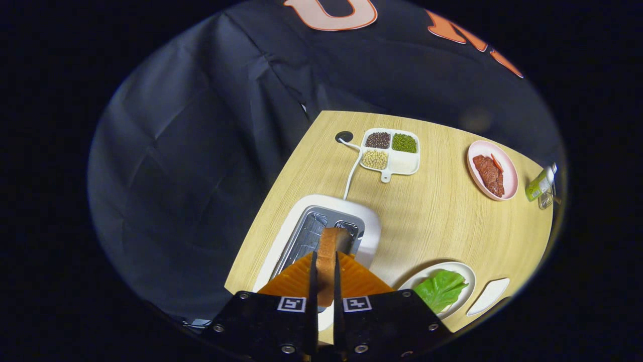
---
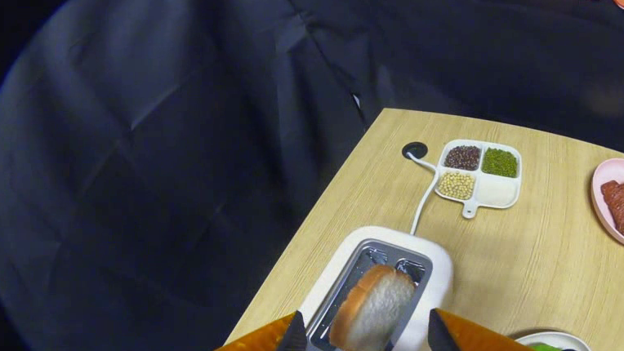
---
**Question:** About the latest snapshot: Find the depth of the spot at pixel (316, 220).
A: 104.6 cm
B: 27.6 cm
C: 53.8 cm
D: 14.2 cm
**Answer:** C

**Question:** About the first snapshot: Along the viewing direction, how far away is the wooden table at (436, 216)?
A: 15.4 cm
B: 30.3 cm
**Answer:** B

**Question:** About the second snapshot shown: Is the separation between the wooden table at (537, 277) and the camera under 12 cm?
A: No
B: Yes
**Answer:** A

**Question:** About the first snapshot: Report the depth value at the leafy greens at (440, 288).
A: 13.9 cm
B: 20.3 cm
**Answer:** B

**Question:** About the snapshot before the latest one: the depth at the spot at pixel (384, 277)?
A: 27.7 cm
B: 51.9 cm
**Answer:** A

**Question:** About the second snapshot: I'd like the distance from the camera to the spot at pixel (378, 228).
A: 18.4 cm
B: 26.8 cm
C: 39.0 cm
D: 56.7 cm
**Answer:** B

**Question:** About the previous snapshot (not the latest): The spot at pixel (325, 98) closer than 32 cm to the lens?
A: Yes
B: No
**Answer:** B

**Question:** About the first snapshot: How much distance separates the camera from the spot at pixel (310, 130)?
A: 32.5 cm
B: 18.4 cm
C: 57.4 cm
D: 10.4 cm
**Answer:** C

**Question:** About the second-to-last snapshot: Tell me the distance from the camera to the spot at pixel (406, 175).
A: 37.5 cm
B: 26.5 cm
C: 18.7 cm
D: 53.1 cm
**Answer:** A

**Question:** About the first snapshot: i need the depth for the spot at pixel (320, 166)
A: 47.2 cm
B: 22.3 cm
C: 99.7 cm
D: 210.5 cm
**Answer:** A

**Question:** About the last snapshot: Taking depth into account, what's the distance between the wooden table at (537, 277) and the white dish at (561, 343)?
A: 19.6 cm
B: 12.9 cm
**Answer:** B

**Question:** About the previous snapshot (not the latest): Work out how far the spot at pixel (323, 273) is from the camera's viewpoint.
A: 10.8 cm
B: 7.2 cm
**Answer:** A

